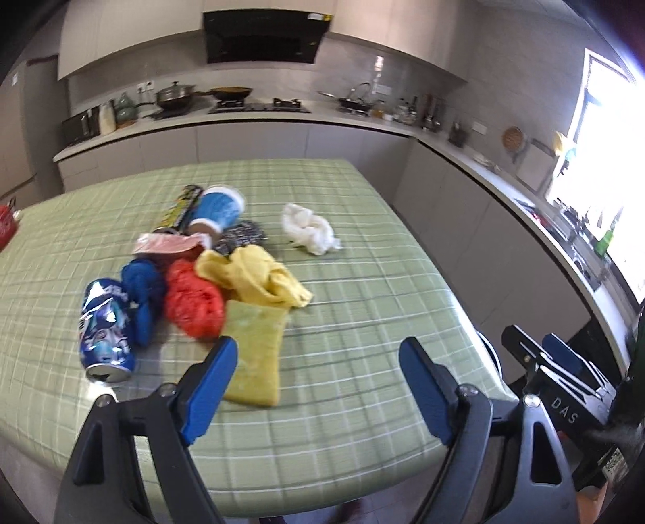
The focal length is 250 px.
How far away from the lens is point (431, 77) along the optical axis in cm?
161.9

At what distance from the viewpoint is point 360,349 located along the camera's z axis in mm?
256

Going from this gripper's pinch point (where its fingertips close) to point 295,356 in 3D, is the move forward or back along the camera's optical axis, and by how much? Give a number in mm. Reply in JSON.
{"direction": "forward", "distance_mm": 110}

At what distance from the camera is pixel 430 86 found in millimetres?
1698

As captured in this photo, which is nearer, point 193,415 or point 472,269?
point 193,415

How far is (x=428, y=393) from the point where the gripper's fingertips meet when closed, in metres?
0.067

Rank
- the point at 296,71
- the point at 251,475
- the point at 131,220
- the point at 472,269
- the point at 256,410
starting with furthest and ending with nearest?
1. the point at 296,71
2. the point at 472,269
3. the point at 131,220
4. the point at 256,410
5. the point at 251,475

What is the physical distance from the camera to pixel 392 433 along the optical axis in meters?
0.194

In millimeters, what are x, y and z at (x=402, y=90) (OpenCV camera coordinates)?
(798, -1721, 1739)

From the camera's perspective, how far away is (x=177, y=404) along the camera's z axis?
65 millimetres

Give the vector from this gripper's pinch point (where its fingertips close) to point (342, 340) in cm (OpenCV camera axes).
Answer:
(2.8, 3.7, 13.1)

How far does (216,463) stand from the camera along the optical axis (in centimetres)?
15.5

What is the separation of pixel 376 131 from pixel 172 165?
1.485 m

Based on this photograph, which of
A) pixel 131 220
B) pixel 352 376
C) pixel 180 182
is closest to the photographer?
pixel 352 376

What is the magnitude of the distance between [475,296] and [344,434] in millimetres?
1440

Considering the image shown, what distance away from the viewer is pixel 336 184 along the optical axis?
0.523 metres

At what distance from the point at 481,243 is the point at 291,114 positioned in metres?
1.437

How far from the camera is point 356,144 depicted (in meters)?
1.615

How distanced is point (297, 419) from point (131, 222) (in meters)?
0.420

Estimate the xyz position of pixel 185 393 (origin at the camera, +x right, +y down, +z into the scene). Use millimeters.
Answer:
(-45, 41, 69)

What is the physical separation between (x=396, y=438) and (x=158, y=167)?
1.907 m

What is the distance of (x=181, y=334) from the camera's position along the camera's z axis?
234 millimetres

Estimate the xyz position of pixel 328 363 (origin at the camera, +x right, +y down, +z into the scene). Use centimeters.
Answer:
(1.2, 9.1, 24.1)

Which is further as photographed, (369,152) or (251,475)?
(369,152)

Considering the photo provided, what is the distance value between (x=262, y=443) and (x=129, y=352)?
5.92 inches

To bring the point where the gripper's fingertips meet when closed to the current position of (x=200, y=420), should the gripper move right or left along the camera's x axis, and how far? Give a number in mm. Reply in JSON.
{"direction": "left", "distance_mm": 40}

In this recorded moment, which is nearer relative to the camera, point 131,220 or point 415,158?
point 131,220
